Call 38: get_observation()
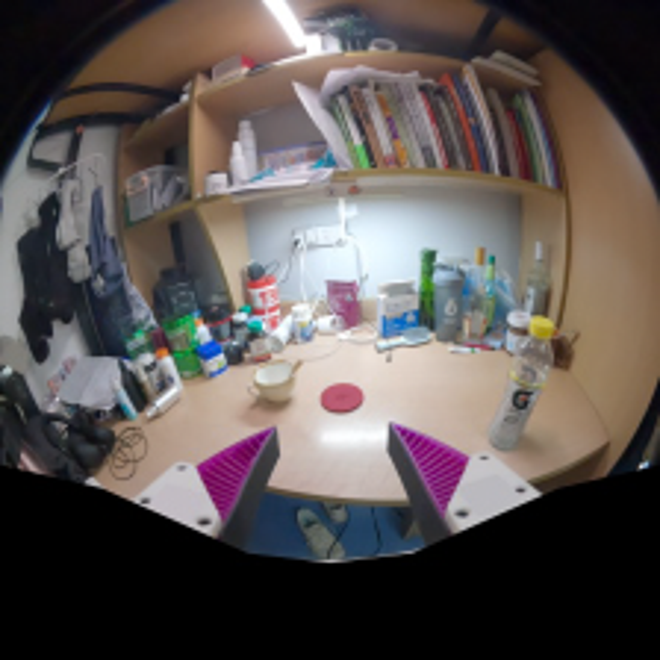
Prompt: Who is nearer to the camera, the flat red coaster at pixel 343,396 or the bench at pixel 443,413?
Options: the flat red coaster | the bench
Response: the bench

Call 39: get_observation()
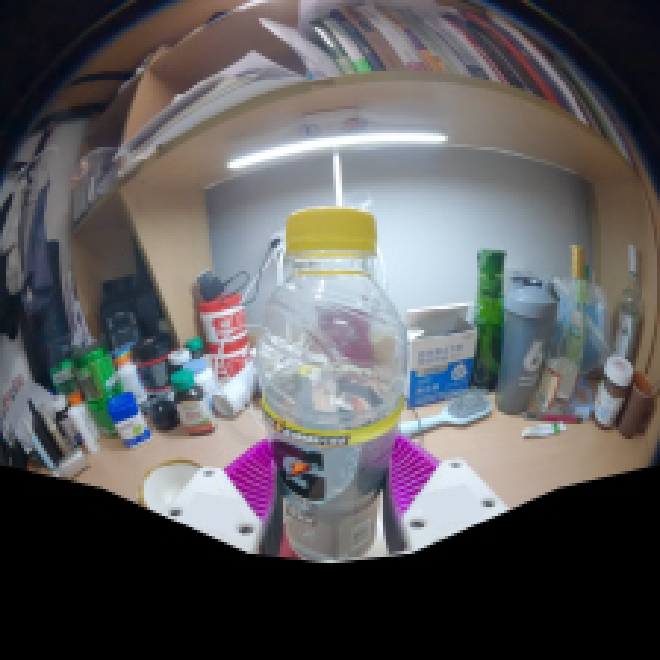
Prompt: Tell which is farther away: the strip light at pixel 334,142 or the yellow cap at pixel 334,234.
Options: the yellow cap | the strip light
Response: the strip light

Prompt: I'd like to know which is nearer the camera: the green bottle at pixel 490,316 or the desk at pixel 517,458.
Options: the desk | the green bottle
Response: the desk

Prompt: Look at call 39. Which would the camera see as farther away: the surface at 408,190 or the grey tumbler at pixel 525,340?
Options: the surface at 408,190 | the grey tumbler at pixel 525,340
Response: the surface at 408,190

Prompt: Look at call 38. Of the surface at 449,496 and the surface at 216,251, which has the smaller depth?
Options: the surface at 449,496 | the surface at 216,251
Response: the surface at 449,496

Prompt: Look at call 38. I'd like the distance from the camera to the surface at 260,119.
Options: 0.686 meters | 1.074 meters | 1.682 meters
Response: 0.686 meters

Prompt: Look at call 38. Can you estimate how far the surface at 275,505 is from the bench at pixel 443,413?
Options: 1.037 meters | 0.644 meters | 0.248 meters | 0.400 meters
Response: 1.037 meters

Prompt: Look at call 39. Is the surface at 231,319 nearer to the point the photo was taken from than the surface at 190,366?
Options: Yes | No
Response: No

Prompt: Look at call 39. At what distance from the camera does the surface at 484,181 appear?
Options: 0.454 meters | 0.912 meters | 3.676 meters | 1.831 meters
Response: 0.454 meters

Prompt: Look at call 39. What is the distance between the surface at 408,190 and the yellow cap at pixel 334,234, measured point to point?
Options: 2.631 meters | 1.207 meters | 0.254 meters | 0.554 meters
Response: 0.554 meters

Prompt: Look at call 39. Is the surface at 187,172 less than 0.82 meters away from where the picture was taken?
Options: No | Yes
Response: Yes

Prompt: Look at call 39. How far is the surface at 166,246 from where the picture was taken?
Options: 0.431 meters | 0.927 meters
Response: 0.431 meters

